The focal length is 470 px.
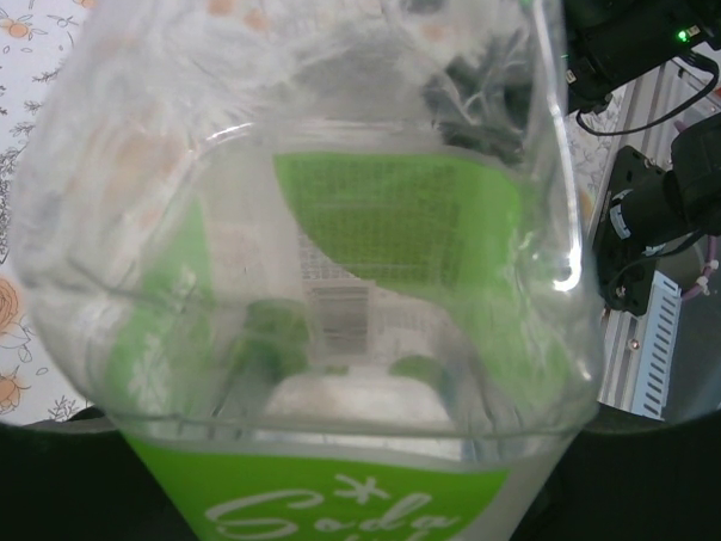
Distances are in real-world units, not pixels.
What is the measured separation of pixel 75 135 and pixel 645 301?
0.53 meters

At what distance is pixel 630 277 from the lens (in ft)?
1.52

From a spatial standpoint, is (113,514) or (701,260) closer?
(113,514)

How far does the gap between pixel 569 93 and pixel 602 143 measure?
0.29 meters

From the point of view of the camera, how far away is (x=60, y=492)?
38mm

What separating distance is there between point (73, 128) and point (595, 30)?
357mm

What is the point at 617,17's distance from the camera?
250mm

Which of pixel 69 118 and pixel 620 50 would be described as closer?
pixel 620 50

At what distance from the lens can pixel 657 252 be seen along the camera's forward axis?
48.0 centimetres

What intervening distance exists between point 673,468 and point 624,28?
0.947ft

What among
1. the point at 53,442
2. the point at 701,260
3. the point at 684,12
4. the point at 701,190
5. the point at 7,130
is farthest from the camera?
the point at 701,260

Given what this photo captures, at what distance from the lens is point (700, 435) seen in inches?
1.28

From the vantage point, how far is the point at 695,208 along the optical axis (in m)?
0.40

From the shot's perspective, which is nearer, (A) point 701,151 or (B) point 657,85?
(A) point 701,151

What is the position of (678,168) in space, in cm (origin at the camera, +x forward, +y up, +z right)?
(41.0, 8.9, 27.8)

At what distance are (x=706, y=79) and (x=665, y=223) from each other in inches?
14.35

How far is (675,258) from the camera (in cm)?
51.2

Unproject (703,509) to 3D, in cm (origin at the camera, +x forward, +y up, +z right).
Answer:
(3.0, -1.5, 2.2)

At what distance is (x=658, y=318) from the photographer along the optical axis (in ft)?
1.55

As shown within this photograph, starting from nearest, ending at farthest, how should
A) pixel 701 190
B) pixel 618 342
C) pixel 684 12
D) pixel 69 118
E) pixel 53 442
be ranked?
pixel 53 442
pixel 684 12
pixel 69 118
pixel 701 190
pixel 618 342

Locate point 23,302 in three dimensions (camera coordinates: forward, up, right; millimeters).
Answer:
(284, -20, -210)

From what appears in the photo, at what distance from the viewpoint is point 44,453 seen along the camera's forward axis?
0.04 metres

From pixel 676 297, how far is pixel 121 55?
572 millimetres
